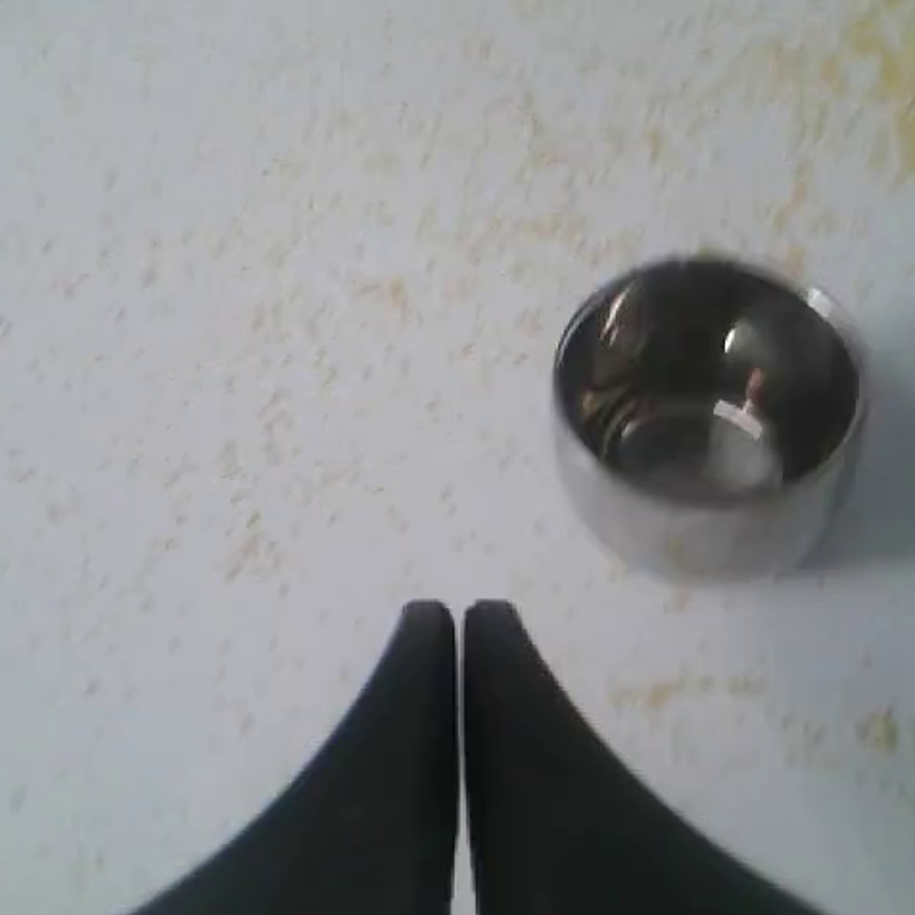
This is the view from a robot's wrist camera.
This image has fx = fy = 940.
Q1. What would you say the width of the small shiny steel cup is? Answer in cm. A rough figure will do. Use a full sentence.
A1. The small shiny steel cup is roughly 6 centimeters across.

